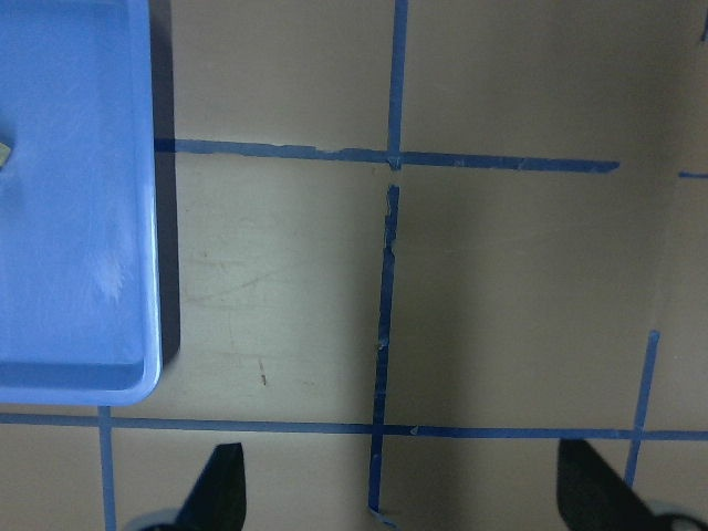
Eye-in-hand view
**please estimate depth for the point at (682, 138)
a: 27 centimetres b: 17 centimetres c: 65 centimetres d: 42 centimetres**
d

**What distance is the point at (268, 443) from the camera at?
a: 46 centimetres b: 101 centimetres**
a

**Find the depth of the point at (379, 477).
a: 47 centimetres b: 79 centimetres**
a

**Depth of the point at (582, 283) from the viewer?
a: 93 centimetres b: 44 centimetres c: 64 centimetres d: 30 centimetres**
b

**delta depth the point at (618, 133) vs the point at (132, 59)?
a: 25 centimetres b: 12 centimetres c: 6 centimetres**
c

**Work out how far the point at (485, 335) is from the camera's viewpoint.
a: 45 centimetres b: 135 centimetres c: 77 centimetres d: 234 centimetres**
a

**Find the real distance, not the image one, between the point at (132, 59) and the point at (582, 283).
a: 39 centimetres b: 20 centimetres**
a

